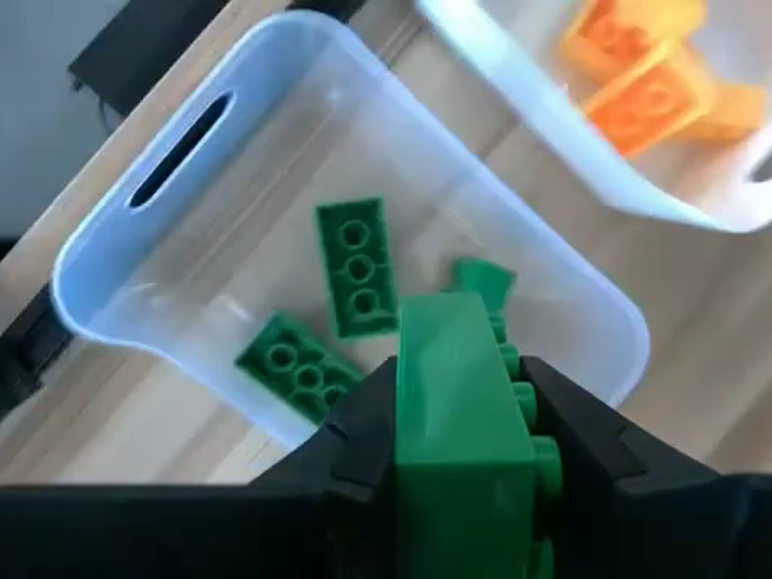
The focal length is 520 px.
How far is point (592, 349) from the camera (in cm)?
29.6
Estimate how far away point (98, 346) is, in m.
0.252
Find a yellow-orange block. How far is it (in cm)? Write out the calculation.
Position in the image: (661, 94)
Edge pixels: (629, 69), (676, 131)
Span in pixels = sqrt((676 - 629)^2 + (131 - 69)^2) = 78 px
Physical span ≈ 3.5 cm
Distance from the camera = focal length * physical span / span in pixels = 520 * 3.5 / 78 = 23.3 cm
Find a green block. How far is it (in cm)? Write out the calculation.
Position in the image: (351, 222)
Edge pixels: (348, 204), (369, 335)
Span in pixels = sqrt((369 - 348)^2 + (335 - 204)^2) = 133 px
Physical span ≈ 6.2 cm
Distance from the camera = focal length * physical span / span in pixels = 520 * 6.2 / 133 = 24.2 cm
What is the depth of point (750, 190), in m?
0.231
